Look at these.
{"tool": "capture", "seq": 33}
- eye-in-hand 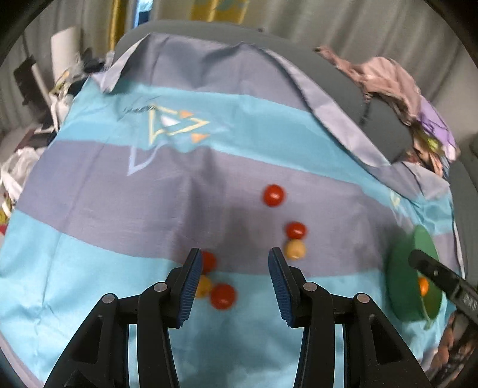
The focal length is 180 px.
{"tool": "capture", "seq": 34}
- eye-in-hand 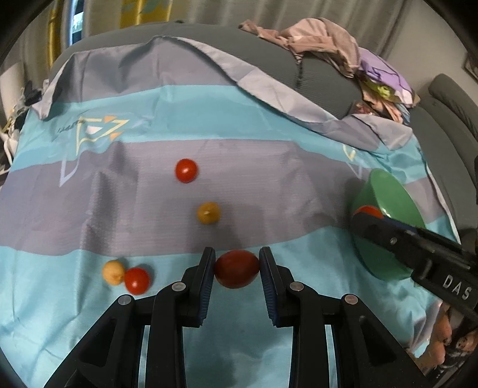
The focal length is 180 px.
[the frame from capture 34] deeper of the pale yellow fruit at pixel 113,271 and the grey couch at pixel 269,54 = grey couch
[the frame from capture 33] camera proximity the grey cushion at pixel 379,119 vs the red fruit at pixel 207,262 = red fruit
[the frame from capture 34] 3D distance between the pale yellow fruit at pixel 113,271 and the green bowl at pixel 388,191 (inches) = 18.0
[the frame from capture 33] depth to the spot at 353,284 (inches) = 8.4
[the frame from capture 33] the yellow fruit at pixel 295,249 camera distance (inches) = 8.3
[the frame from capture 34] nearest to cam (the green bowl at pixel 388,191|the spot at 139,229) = spot at 139,229
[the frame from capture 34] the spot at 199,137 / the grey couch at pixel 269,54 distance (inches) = 14.3
